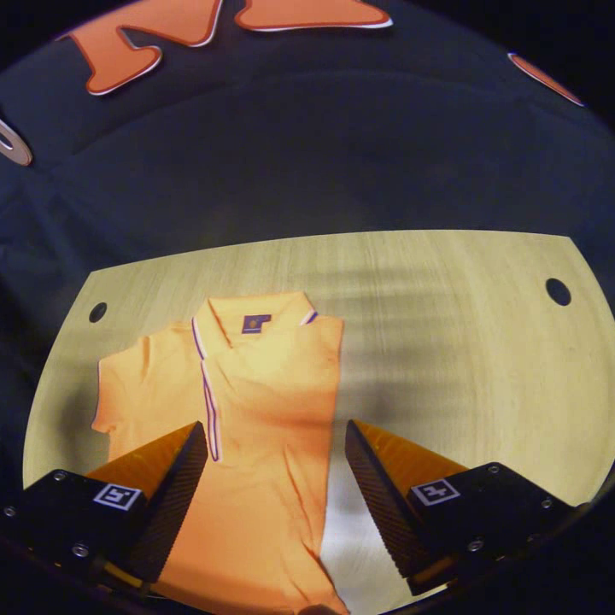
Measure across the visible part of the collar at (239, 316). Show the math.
Real size: about 17.0 cm
Edges: (192, 333), (304, 295)
Size in pixels = sqrt((304 - 192)^2 + (333 - 295)^2) = 118 px
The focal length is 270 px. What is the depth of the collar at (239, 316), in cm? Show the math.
Distance = focal length * real size / size in pixels = 270 * 17.0 / 118 = 38.9 cm
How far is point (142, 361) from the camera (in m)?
0.38
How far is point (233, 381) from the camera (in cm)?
32.3
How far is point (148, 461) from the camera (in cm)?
9.7
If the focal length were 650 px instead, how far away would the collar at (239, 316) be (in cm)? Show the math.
Distance = focal length * real size / size in pixels = 650 * 17.0 / 118 = 93.6 cm
